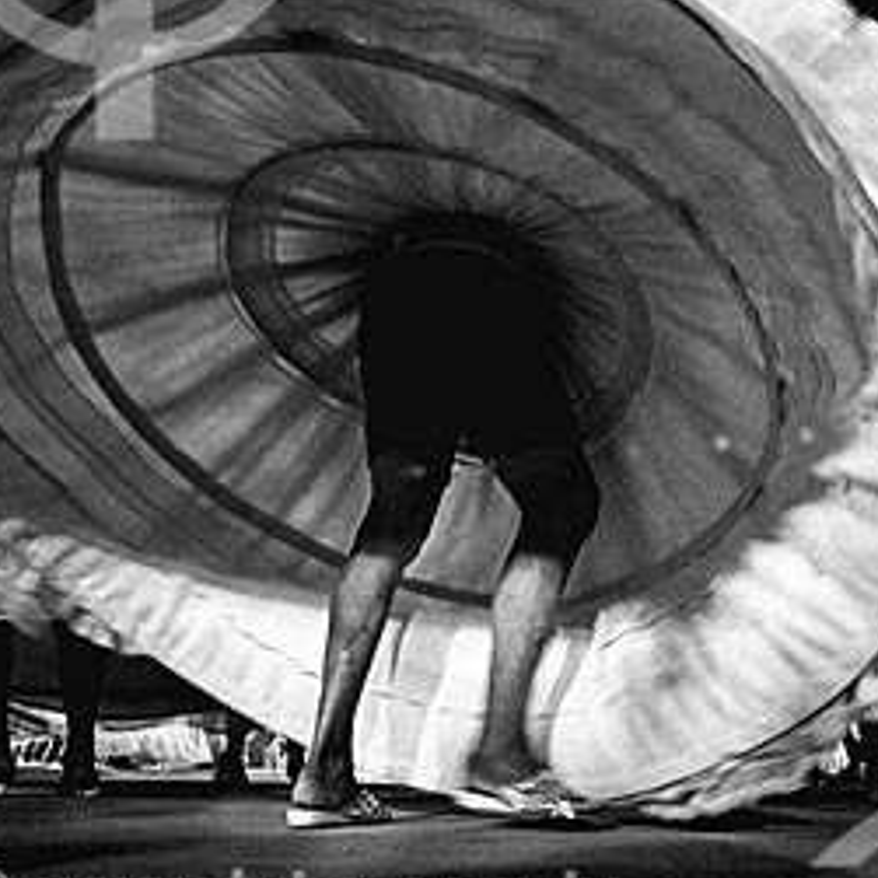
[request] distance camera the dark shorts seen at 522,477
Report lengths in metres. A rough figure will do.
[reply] approximately 4.31m
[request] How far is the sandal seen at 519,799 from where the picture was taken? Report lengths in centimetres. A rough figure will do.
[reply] approximately 416cm
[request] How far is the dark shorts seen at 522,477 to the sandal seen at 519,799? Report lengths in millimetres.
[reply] approximately 576mm
